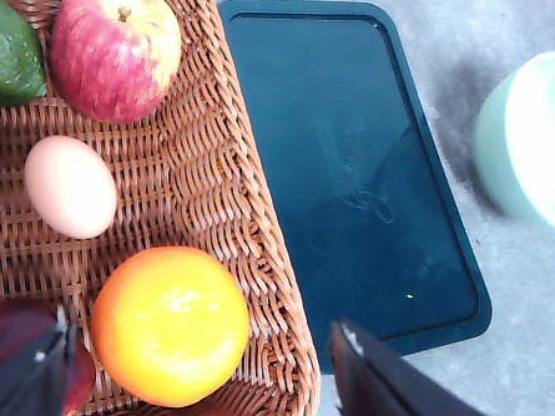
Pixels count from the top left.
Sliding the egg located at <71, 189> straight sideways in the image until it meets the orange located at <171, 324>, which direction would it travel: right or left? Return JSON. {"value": "right"}
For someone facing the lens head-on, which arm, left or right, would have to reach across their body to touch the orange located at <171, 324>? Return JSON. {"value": "left"}
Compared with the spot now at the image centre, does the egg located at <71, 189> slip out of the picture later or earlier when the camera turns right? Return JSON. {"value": "earlier"}
